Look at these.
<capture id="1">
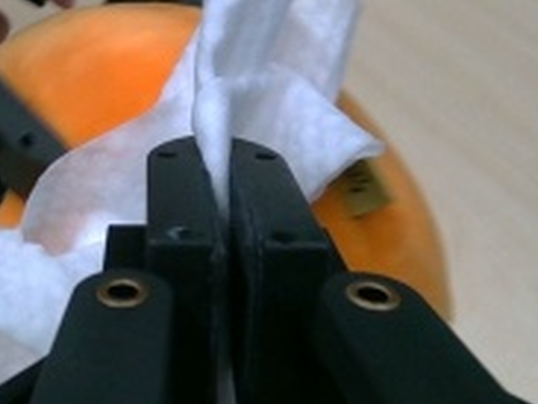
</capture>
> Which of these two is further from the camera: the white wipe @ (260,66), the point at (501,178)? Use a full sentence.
As for the white wipe @ (260,66) and the point at (501,178), the farther away is the point at (501,178).
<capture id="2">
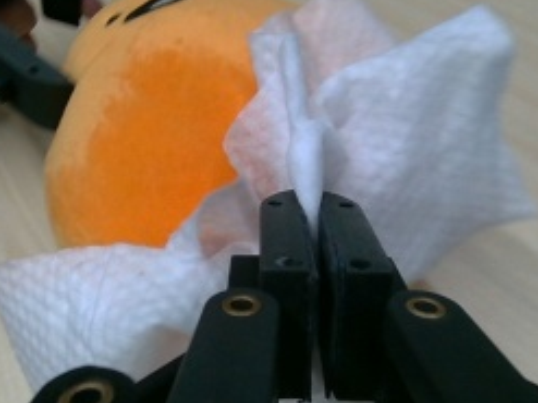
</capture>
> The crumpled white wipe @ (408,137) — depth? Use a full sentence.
The distance from the camera to the crumpled white wipe @ (408,137) comes out to 11.5 cm.
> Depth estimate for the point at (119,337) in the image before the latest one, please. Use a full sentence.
Seen from the camera, the point at (119,337) in the image before the latest one lies at a depth of 6.0 cm.
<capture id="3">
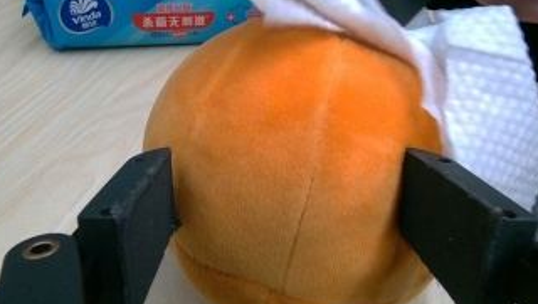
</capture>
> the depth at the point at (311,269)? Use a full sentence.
From the lens, the point at (311,269) is about 8.8 cm away.
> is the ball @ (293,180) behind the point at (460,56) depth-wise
No.
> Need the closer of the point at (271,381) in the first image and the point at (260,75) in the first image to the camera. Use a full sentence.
Of the point at (271,381) in the first image and the point at (260,75) in the first image, the camera is closer to the point at (271,381) in the first image.
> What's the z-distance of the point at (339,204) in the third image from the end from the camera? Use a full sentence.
Seen from the camera, the point at (339,204) in the third image from the end lies at a depth of 12.5 cm.
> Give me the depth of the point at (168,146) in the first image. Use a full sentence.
The point at (168,146) in the first image appears at a camera distance of 9.8 cm.
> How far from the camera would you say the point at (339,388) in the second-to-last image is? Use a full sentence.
The camera is separated from the point at (339,388) in the second-to-last image by 7.5 cm.
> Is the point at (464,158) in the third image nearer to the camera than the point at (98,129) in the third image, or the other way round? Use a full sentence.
Between the point at (464,158) in the third image and the point at (98,129) in the third image, the nearer to the camera turns out to be the point at (464,158) in the third image.
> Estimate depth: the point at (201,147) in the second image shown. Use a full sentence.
The distance between the lens and the point at (201,147) in the second image shown is 12.7 cm.
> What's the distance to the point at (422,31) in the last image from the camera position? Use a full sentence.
The point at (422,31) in the last image sits 12.7 cm from the camera.
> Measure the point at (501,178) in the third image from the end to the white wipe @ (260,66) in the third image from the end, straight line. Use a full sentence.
The Euclidean distance from the point at (501,178) in the third image from the end to the white wipe @ (260,66) in the third image from the end measures 18.4 cm.
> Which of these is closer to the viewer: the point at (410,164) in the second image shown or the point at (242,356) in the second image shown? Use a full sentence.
Measured from the camera, the closer of the point at (410,164) in the second image shown and the point at (242,356) in the second image shown is the point at (242,356) in the second image shown.
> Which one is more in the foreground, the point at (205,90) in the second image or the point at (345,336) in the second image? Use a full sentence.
Weighing the point at (205,90) in the second image against the point at (345,336) in the second image for camera distance, the nearer is the point at (345,336) in the second image.
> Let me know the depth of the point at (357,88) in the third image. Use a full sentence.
The point at (357,88) in the third image lies at roughly 10.7 cm from the camera.
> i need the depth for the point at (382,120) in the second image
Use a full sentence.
The depth of the point at (382,120) in the second image is 11.5 cm.
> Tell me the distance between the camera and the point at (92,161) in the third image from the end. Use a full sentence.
The estimated depth of the point at (92,161) in the third image from the end from the camera is 10.8 cm.
